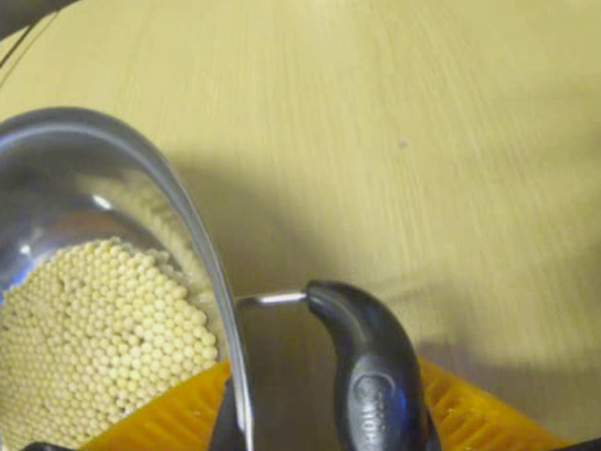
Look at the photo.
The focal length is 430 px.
Input: Is the camera more than 10 centimetres away from the point at (x=129, y=212)?
Output: Yes.
Input: distance camera the point at (x=133, y=90)
Round it. Write numbers in words.
Output: Twenty-nine centimetres.
Input: What's the z-distance of the point at (x=102, y=72) from the camera? Round it. Write numbers in words.
Output: Thirty-one centimetres.
